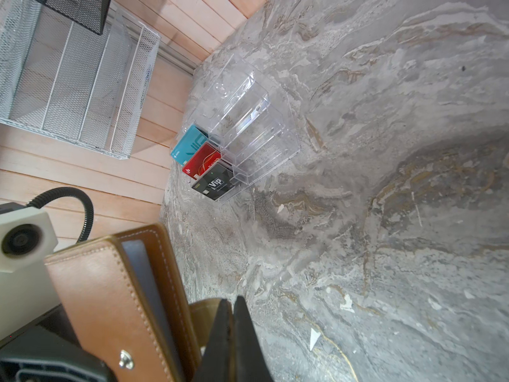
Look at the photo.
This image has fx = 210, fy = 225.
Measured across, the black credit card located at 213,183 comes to 2.1 inches.
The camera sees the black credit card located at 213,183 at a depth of 14.5 inches.
